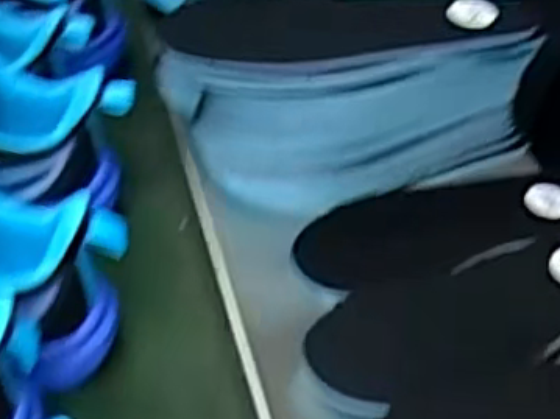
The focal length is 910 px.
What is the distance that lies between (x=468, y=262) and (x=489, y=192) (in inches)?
2.89

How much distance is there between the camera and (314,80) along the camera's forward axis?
523 mm

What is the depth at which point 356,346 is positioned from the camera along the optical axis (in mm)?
495

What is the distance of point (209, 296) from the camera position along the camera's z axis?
581 millimetres

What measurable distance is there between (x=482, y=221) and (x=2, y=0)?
0.368 m

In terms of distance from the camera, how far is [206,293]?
583 mm

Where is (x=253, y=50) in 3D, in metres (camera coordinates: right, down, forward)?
(-0.017, -0.104, 0.594)

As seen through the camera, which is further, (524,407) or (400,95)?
(400,95)

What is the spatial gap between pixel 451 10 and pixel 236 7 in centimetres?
13.2

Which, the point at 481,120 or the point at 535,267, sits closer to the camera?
the point at 535,267

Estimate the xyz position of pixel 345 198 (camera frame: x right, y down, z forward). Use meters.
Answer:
(0.041, -0.007, 0.601)

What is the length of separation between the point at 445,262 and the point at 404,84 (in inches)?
4.27

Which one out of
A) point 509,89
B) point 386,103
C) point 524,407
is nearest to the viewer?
point 524,407

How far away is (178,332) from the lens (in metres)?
0.555

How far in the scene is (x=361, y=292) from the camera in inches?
20.88

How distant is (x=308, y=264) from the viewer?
21.58 inches

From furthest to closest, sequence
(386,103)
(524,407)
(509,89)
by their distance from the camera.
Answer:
1. (509,89)
2. (386,103)
3. (524,407)

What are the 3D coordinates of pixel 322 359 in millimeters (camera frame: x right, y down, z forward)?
(21, 77, 486)

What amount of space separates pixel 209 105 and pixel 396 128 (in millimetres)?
120

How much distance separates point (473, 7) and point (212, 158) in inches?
7.34

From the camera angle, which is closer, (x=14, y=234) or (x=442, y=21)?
(x=14, y=234)

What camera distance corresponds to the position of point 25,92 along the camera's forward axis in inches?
22.27

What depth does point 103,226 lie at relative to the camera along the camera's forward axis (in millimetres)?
463
